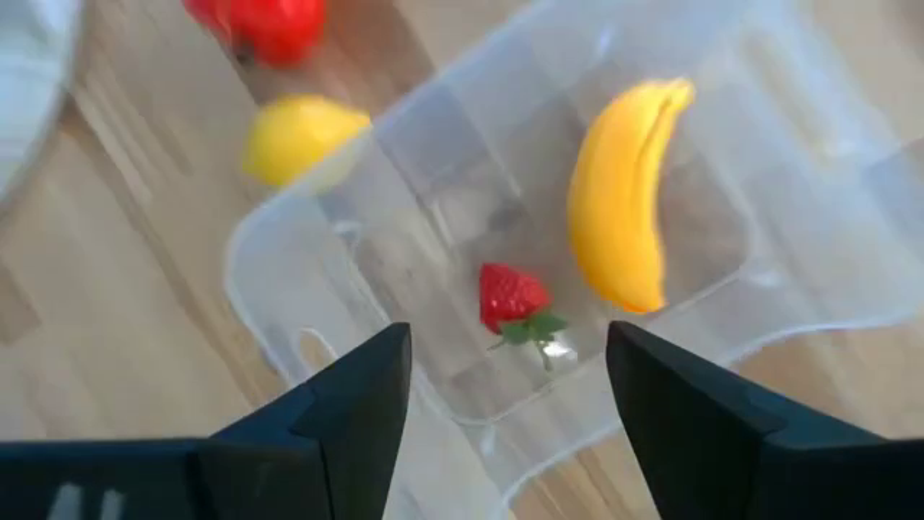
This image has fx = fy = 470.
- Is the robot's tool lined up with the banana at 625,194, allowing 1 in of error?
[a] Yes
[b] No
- b
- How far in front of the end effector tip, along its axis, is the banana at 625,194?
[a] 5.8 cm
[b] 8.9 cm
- b
